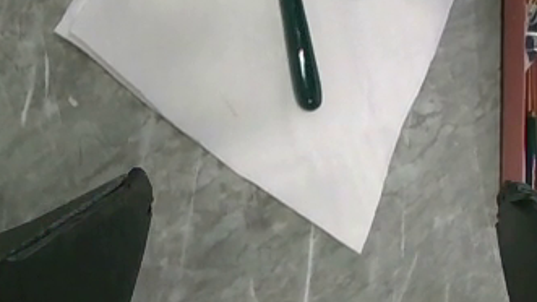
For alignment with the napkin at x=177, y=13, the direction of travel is left.
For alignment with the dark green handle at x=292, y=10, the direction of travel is left.
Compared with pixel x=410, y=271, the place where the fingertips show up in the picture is higher.
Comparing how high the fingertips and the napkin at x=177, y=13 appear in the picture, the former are lower.
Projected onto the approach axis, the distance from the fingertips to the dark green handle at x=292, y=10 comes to 18.0 cm.
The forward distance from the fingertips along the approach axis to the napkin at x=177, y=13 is 14.9 cm.
